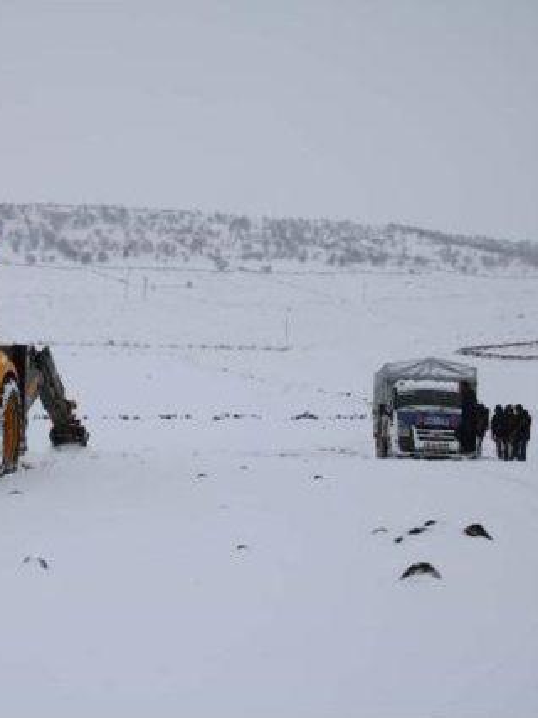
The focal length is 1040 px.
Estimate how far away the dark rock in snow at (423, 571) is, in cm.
635.2
